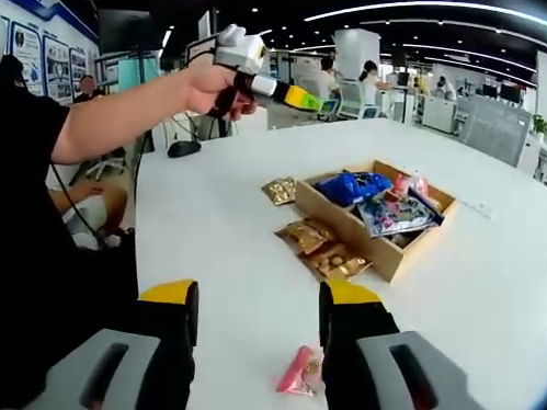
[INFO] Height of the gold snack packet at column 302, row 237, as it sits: 1.7 cm
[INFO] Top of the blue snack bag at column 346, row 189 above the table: 8.1 cm
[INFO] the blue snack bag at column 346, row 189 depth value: 27.4 cm
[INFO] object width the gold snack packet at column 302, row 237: 3.4 cm
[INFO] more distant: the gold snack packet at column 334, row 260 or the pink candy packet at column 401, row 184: The pink candy packet
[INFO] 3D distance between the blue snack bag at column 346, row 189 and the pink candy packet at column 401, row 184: 11.0 cm
